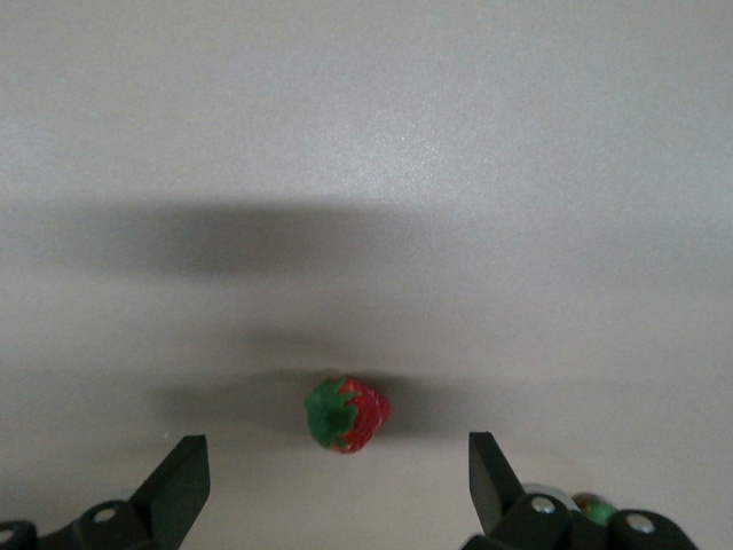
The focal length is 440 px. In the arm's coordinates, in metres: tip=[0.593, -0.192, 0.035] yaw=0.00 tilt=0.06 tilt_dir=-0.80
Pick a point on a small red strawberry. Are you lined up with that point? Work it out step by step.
Small red strawberry: pixel (345, 409)
Where the gripper would land: (340, 409)
Error right in the picture ≈ 0.002 m
Error up in the picture ≈ 0.000 m
Picture right, in the arm's axes = (cos(yaw), sin(yaw)) = (cos(0.00), sin(0.00)) = (1.000, 0.000)
Picture up, in the arm's axes = (-sin(yaw), cos(yaw)) = (0.000, 1.000)
Move = error right × picture right + error up × picture up = 0.002 × (1.000, 0.000) + 0.000 × (0.000, 1.000) = (0.002, 0.000) m
Goal = tip + move = (0.593, -0.192) + (0.002, 0.000) = (0.595, -0.192) m
Distance to move = √(0.002² + 0.000²) = 0.002 m
Lined up (within 0.02 m)? 0.002 < 0.02, so yes
